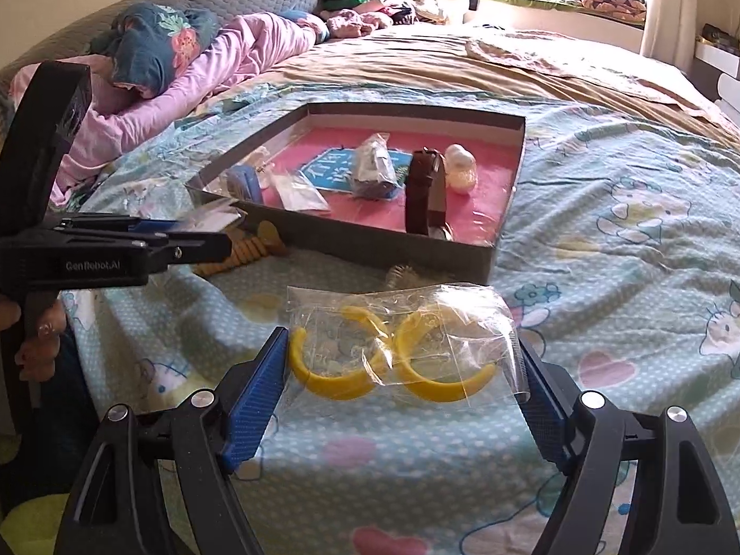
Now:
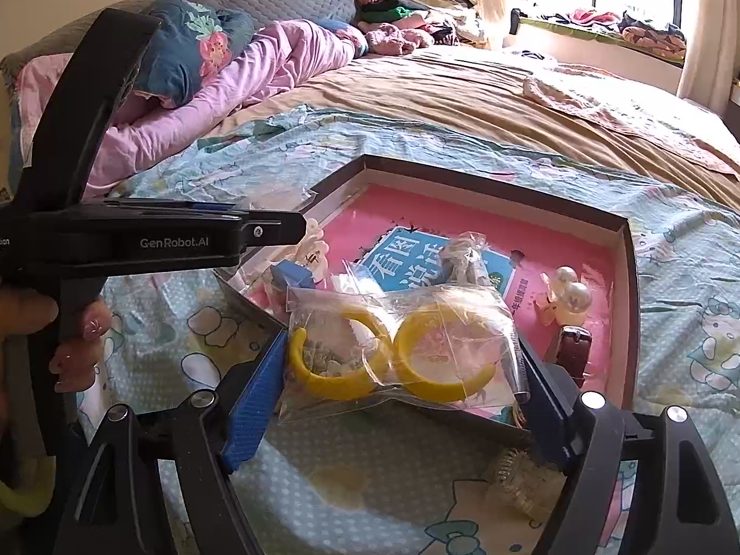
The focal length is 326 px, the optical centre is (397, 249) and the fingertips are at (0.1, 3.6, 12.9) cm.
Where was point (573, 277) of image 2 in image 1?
[460, 150]
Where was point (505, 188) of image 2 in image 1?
[421, 109]
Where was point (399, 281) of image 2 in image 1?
[327, 178]
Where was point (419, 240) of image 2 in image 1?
[346, 153]
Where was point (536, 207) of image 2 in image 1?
[448, 120]
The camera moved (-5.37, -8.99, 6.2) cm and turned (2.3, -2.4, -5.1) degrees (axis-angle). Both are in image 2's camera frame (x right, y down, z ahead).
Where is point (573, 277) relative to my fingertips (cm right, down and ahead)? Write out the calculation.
Same point in image 1: (460, 150)
Lens distortion: too large to triangulate
Estimated depth ≈ 21.2 cm
Right of the camera ≈ 12.8 cm
Down from the camera ≈ 2.0 cm
From the fingertips = (right, down, depth) - fingertips = (12.8, 2.0, 21.2) - (0.1, 3.6, 12.9) = (12.7, -1.6, 8.3) cm
If I closed now, would that point be between the fingertips? no
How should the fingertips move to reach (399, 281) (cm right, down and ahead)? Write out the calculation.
Same point in image 1: (327, 178)
Lens distortion: small
With the camera's turn undone = (327, 178) rotated by (-2.3, 2.4, 5.1) degrees = (348, 187)
Disparity in y = 187 - 281 = -94 px
Pixels from centre = 187 - 249 = -62 px
Depth = (focal length × move down - pixels from centre × move ahead) / disparity = (326 × (-8.99) - (-62) × 6.2) / (-94) = (-2930.74 - (-384.4)) / (-94) = -2546.34 / (-94) = 27.1 cm
Right of the camera = (x - centre x) × depth / focal length = (399 - 397) × 27.1 / 326 = 0.2 cm
Down from the camera = (y - centre y) × depth / focal length = (281 - 249) × 27.1 / 326 = 2.7 cm
From the fingertips = (right, down, depth) - fingertips = (0.2, 2.7, 27.1) - (0.1, 3.6, 12.9) = (0.1, -0.9, 14.2) cm
If I closed now, would that point be between the fingertips? no
